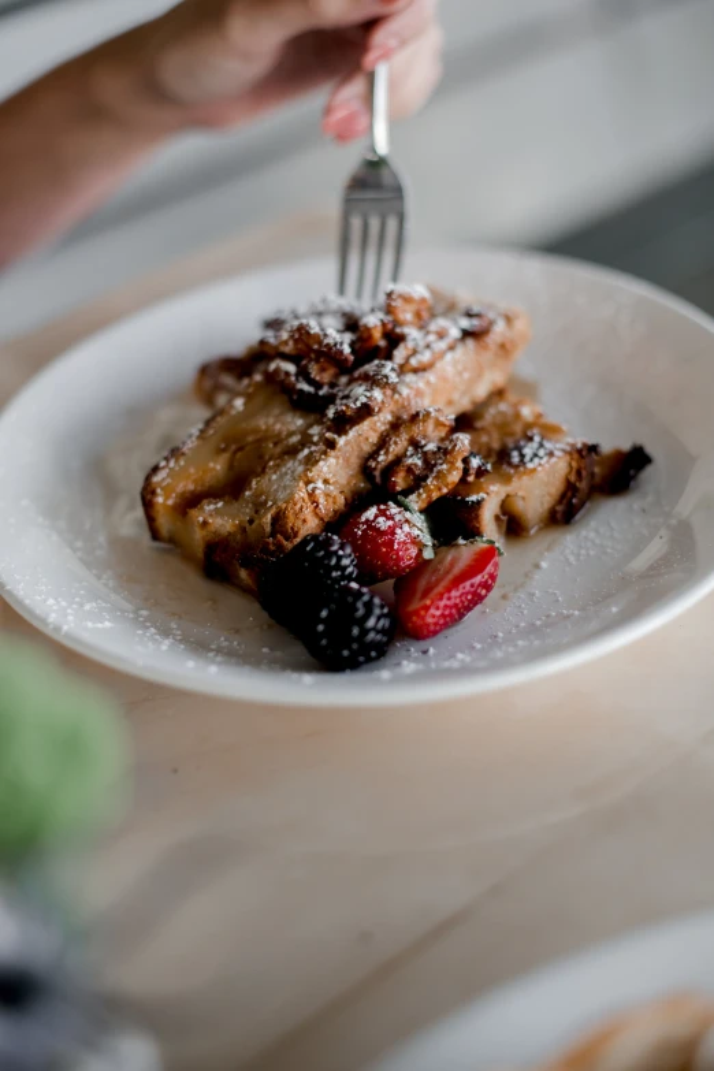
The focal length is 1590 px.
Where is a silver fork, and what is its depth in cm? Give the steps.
Pixel: (372, 203)
Edge pixels: (361, 298), (386, 63)
Span in pixels = √((386 - 361)² + (298 - 63)²) = 236 px
Actual span ≈ 8.8 cm
Depth = focal length × actual span / span in pixels = 1590 × 8.8 / 236 = 59.3 cm
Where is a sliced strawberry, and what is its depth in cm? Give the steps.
Pixel: (446, 588)
Edge pixels: (401, 623), (497, 547)
Span in pixels = √((497 - 401)² + (623 - 547)²) = 122 px
Actual span ≈ 3.4 cm
Depth = focal length × actual span / span in pixels = 1590 × 3.4 / 122 = 44.3 cm
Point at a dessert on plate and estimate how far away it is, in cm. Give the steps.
Pixel: (372, 467)
Edge pixels: (151, 520), (643, 450)
Span in pixels = √((643 - 151)² + (520 - 450)²) = 497 px
Actual span ≈ 15.5 cm
Depth = focal length × actual span / span in pixels = 1590 × 15.5 / 497 = 49.6 cm
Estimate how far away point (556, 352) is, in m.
0.579
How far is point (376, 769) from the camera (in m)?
0.417
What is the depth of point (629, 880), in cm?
38.7
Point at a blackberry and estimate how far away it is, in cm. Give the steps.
Pixel: (305, 577)
Edge pixels: (266, 612), (348, 543)
Span in pixels = √((348 - 266)² + (612 - 543)²) = 107 px
Actual span ≈ 3.0 cm
Depth = focal length × actual span / span in pixels = 1590 × 3.0 / 107 = 44.6 cm
